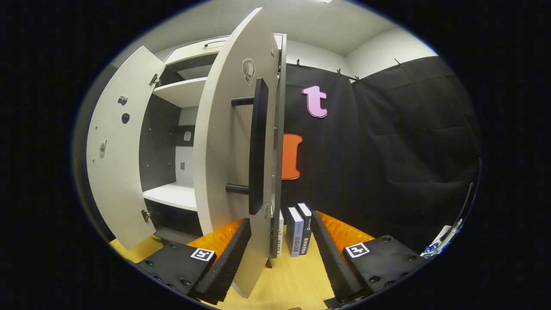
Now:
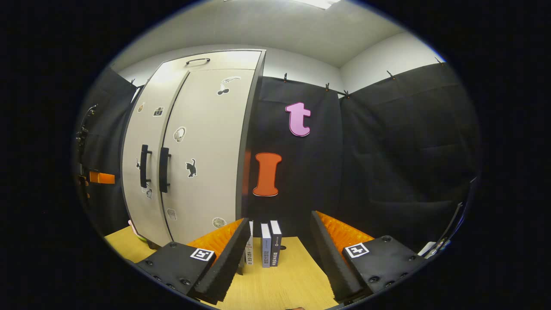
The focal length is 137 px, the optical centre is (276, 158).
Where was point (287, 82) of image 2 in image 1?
[300, 67]
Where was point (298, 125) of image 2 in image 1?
[316, 107]
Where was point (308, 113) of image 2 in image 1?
[324, 95]
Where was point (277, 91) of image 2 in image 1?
[291, 75]
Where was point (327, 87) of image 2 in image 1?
[338, 72]
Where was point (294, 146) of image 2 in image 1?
[314, 127]
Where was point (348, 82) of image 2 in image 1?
[355, 69]
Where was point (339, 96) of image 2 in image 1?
[351, 81]
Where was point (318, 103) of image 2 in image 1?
[332, 87]
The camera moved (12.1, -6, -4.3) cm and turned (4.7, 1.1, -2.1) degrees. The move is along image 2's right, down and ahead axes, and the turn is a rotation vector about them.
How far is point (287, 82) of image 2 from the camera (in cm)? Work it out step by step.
Match in image 1: (300, 67)
Lens distortion: too large to triangulate
Depth by eye ≈ 102.1 cm
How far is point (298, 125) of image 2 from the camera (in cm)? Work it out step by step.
Match in image 1: (316, 107)
Lens distortion: too large to triangulate
Depth by eye ≈ 98.3 cm
